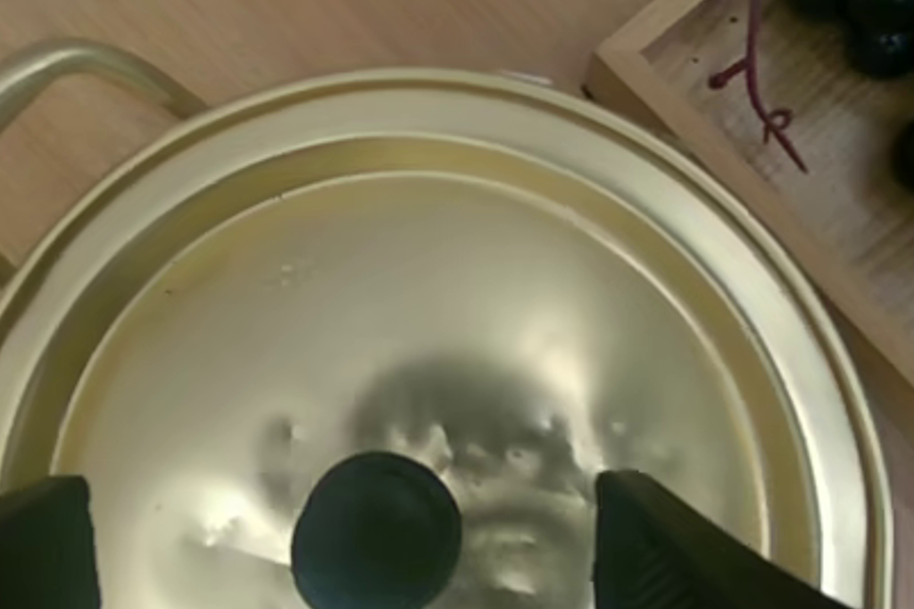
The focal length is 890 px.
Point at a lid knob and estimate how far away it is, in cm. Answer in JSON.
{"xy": [376, 539], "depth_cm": 13.1}
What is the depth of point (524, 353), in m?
0.163
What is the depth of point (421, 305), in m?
0.167
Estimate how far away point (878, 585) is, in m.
0.149
